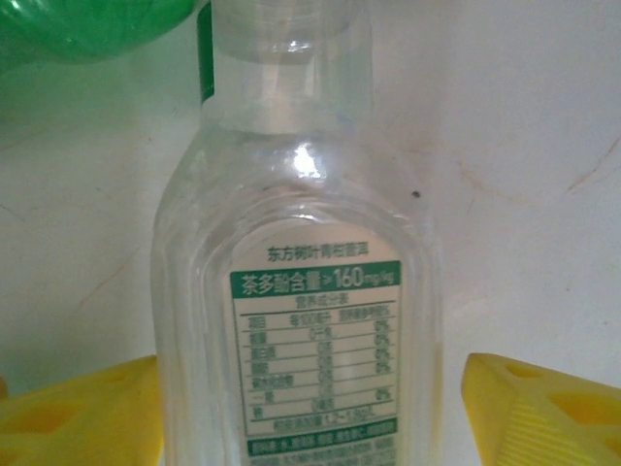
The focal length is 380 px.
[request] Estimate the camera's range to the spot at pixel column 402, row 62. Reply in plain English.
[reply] Approximately 12.2 cm.
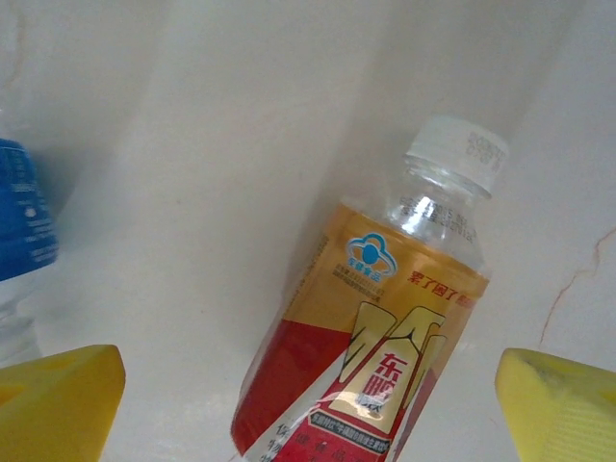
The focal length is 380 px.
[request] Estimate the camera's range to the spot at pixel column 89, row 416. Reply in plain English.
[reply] Approximately 8.2 cm.
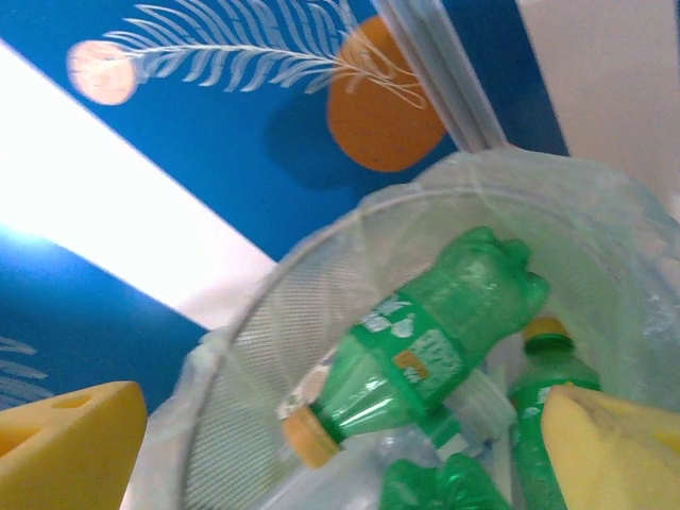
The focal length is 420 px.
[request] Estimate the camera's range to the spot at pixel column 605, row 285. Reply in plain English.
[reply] Approximately 18.2 cm.
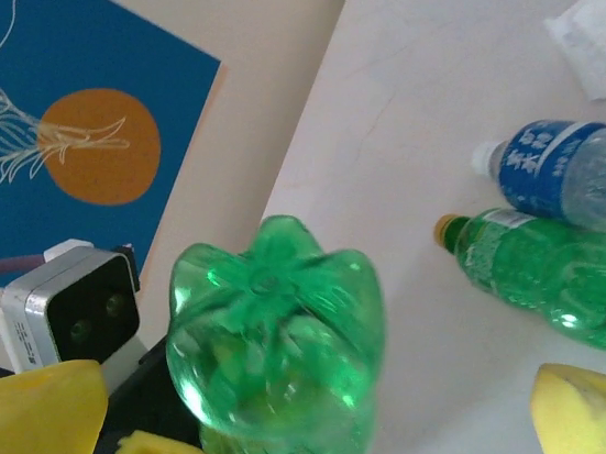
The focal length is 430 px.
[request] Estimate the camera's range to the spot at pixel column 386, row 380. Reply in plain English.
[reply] Approximately 37.8 cm.
